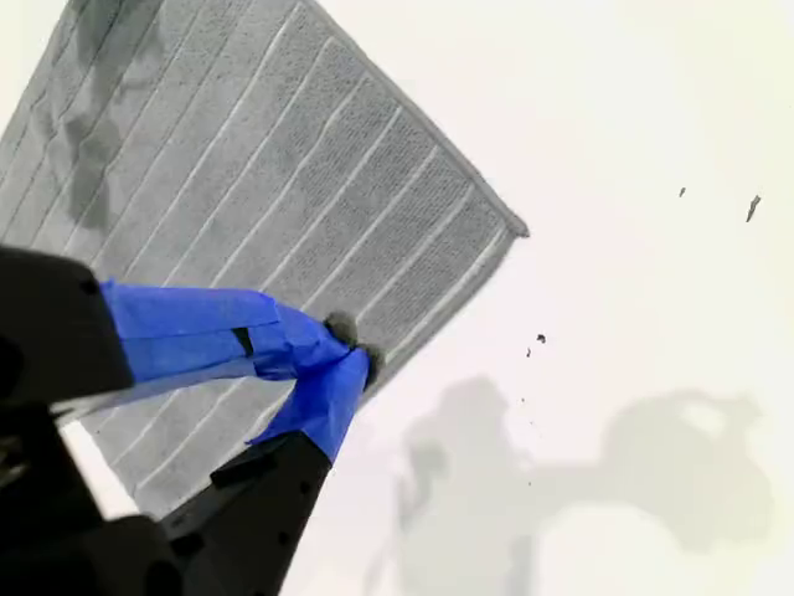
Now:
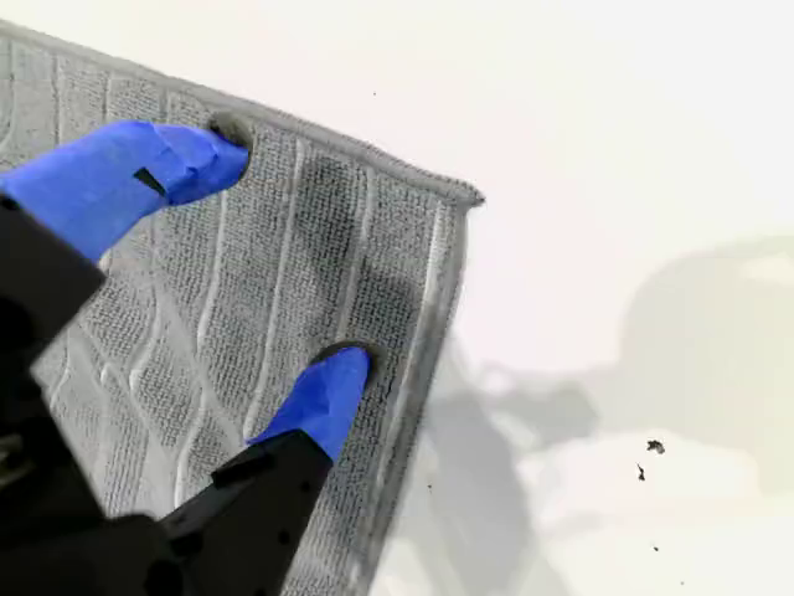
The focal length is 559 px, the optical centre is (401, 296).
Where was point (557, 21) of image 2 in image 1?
[567, 88]
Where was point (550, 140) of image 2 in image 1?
[541, 153]
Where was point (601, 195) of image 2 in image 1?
[559, 194]
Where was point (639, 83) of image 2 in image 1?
[599, 138]
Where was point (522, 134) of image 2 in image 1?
[527, 145]
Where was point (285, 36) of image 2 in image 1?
[406, 37]
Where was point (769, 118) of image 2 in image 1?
[659, 179]
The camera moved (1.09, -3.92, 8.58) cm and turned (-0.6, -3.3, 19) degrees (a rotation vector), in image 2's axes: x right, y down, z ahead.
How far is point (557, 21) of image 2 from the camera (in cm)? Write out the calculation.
In image 1: (567, 88)
Lens distortion: small
Without the rotation = (567, 88) rotated by (0.6, 3.3, -19) degrees = (523, 29)
Parallax in x = 523 - 557 = -34 px
Pixels from centre = 523 - 401 = 122 px
Depth = (focal length * move right - pixels from centre * move ahead) / parallax = (559 * 1.09 - 122 * 8.58) / (-34) = (609.31 - 1046.76) / (-34) = -437.45 / (-34) = 12.9 cm
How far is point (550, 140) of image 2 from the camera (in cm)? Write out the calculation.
In image 1: (541, 153)
Lens distortion: small
Without the rotation = (541, 153) rotated by (0.6, 3.3, -19) degrees = (519, 101)
Parallax in y = 101 - 140 = -39 px
Pixels from centre = 101 - 296 = -195 px
Depth = (focal length * move down - pixels from centre * move ahead) / parallax = (559 * (-3.92) - (-195) * 8.58) / (-39) = (-2191.28 - (-1673.1)) / (-39) = -518.18 / (-39) = 13.3 cm
